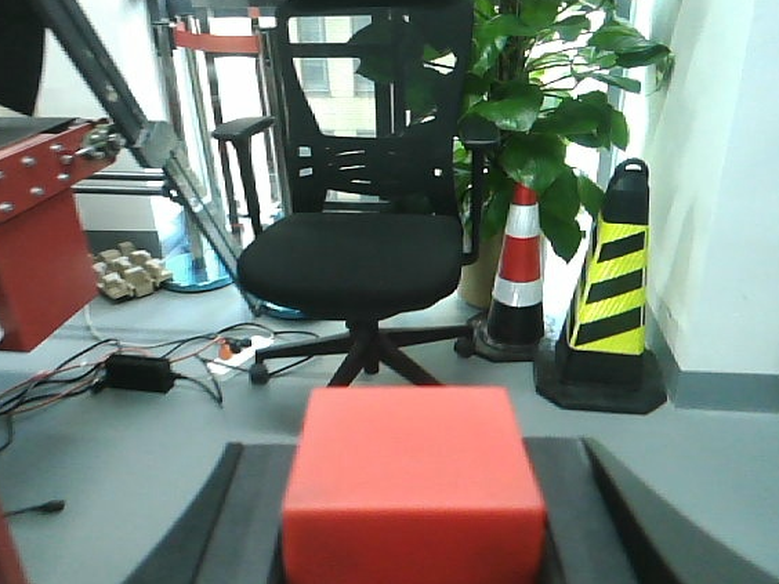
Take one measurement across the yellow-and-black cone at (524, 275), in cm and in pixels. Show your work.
Real size: about 40.3 cm
Opposite edges: (500, 360), (539, 225)
Size in pixels = sqrt((539 - 500)^2 + (360 - 225)^2) = 141 px
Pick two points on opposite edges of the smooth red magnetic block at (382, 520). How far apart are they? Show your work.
Real size: about 3.5 cm
Opposite edges: (283, 520), (546, 520)
Size in pixels = 546 - 283 = 263 px
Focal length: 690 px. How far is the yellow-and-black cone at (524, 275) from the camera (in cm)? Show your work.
Depth = focal length * real size / size in pixels = 690 * 40.3 / 141 = 197.2 cm
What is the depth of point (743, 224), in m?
1.549
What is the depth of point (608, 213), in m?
1.637
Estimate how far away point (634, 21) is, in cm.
212.8
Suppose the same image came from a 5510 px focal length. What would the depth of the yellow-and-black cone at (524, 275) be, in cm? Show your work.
Depth = focal length * real size / size in pixels = 5510 * 40.3 / 141 = 1574.8 cm
